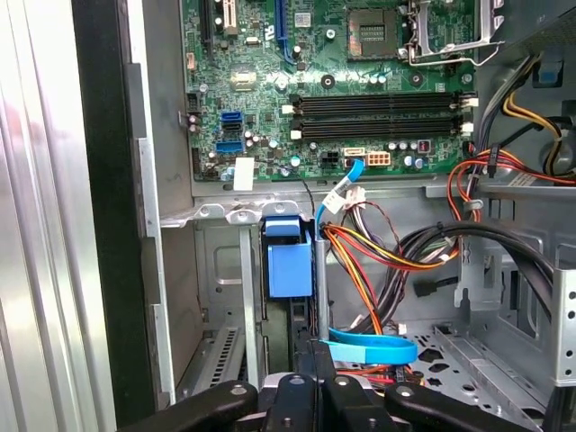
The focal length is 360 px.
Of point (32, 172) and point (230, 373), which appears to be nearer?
point (230, 373)

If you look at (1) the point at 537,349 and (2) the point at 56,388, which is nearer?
(1) the point at 537,349

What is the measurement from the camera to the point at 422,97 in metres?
0.297

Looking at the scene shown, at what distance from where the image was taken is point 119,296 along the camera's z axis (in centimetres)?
15.8

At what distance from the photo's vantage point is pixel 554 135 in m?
0.264

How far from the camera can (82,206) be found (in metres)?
0.332

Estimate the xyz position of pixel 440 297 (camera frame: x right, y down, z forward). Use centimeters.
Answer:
(14.5, 7.3, 33.8)

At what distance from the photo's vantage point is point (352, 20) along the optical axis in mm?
292

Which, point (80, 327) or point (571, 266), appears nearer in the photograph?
point (571, 266)

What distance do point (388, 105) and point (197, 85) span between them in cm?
16.1

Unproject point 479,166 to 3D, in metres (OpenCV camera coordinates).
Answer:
(0.160, -0.045, 0.295)

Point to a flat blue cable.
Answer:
(373, 346)

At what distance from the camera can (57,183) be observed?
329 mm

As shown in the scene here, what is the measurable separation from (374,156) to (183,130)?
0.161m

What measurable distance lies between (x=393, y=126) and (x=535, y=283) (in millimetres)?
156

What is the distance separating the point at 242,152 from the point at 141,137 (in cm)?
15.1

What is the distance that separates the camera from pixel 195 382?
25.1cm

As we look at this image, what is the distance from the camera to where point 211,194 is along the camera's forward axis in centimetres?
32.0
